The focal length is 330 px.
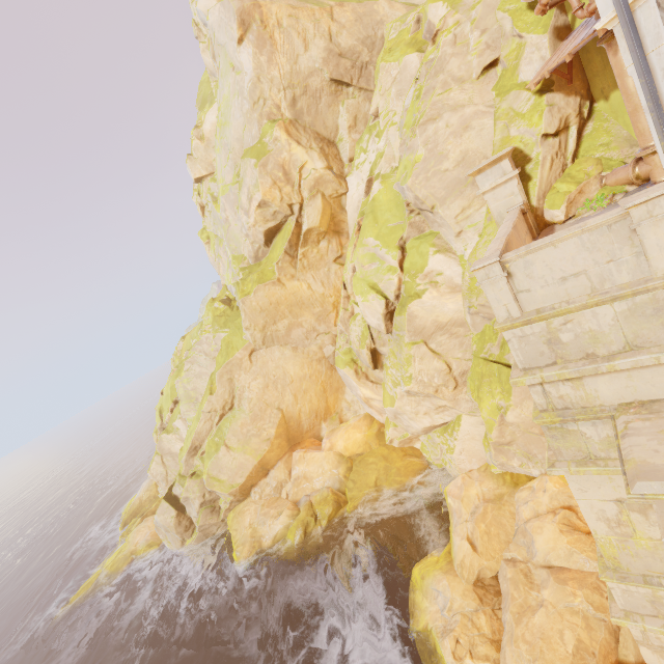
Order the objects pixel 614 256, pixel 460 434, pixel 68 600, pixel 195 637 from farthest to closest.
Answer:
1. pixel 68 600
2. pixel 195 637
3. pixel 460 434
4. pixel 614 256

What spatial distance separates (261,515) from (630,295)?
1971 cm

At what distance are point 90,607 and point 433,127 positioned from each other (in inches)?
1384

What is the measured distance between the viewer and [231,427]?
66.4 feet

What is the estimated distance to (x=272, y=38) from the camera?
49.6 feet

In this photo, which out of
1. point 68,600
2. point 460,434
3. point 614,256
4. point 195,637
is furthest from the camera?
point 68,600

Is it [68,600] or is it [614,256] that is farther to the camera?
[68,600]

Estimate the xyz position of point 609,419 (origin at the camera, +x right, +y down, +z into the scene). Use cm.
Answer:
(464, 147, 555)

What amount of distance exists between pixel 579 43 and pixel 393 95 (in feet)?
24.8

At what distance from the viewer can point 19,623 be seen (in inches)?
1061

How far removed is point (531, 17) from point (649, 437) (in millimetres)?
11598

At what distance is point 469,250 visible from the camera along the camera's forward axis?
12195 mm

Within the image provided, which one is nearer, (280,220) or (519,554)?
(519,554)

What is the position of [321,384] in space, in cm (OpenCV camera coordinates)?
(-68, 327, 2075)

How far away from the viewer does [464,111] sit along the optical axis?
1123 cm

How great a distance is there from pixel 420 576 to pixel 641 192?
42.5 feet

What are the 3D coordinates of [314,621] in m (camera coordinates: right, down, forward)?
(-0.71, 12.02, 13.77)

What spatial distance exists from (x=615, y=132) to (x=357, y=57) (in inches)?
465

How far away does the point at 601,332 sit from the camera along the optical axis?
512 centimetres

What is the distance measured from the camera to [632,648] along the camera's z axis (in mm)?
7531

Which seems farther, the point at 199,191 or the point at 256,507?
the point at 199,191

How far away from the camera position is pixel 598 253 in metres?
4.80

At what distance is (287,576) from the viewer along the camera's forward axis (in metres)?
16.7
